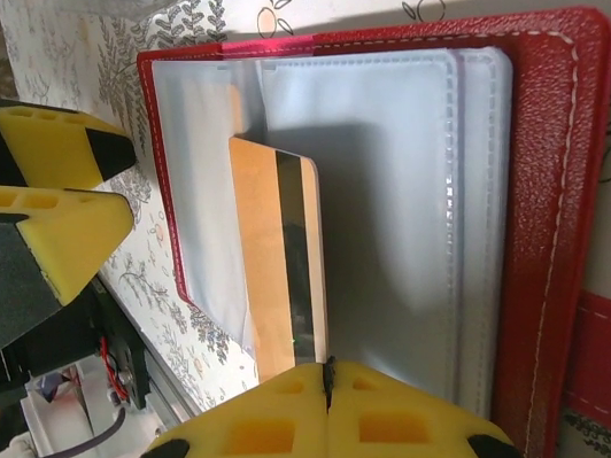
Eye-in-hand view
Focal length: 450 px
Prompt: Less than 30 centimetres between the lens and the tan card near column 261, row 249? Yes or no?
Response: yes

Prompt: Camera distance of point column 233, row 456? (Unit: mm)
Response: approximately 61 millimetres

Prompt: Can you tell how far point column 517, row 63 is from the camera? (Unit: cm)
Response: approximately 6.3 centimetres

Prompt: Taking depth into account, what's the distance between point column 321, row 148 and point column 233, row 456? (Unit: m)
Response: approximately 0.062 metres

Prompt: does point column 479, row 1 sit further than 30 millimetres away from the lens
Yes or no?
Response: yes

